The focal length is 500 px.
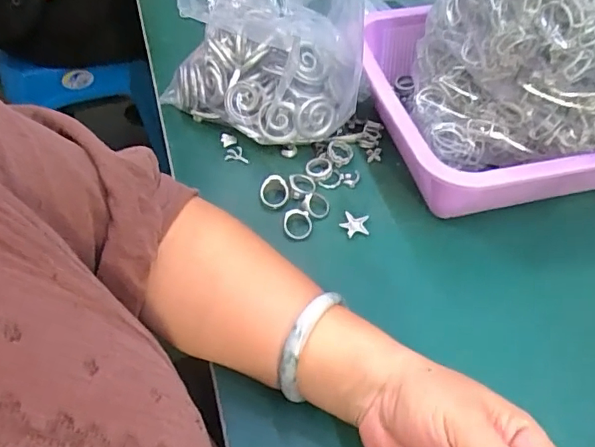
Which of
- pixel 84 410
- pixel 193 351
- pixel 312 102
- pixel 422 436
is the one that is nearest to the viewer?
pixel 84 410

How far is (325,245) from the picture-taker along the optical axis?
406mm

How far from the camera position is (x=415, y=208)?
0.432m

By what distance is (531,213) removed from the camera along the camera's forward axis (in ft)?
1.382

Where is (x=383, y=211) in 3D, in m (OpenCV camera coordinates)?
(0.073, -0.010, 0.424)

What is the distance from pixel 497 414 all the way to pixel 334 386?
0.275 ft

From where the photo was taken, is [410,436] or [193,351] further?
[193,351]

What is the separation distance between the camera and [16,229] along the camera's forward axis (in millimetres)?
197

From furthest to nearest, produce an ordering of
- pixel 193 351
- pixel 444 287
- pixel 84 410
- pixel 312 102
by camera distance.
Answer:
pixel 312 102
pixel 444 287
pixel 193 351
pixel 84 410

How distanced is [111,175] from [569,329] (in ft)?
1.069

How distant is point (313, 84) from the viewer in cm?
43.7

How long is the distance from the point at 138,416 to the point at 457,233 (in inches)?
11.58

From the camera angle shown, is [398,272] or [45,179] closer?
[45,179]

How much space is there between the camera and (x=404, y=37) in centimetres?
47.8

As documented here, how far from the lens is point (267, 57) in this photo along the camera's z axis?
44.0cm

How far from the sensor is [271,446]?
0.305m

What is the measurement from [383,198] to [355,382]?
0.657ft

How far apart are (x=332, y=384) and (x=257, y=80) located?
0.912 ft

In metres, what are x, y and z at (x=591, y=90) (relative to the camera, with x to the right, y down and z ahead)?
(0.194, -0.088, 0.332)

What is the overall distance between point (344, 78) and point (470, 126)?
117 mm

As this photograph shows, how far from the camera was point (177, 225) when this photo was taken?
31.9 cm

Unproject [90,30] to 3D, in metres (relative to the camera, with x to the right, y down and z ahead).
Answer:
(-0.362, -0.336, 0.880)

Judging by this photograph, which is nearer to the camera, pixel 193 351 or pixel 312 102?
pixel 193 351
